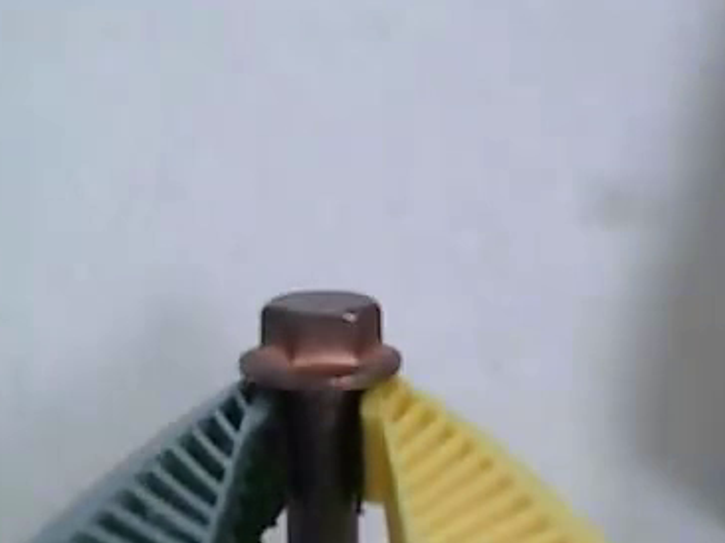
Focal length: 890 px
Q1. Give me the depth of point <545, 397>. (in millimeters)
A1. 201 millimeters

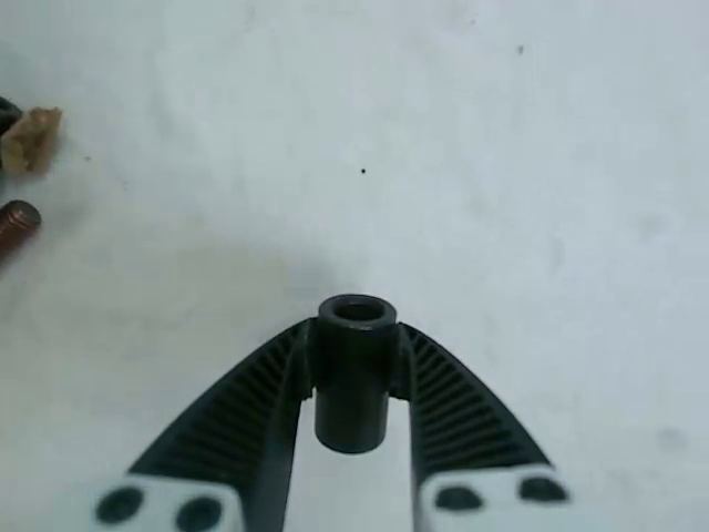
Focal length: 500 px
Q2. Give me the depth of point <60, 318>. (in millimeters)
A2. 145 millimeters

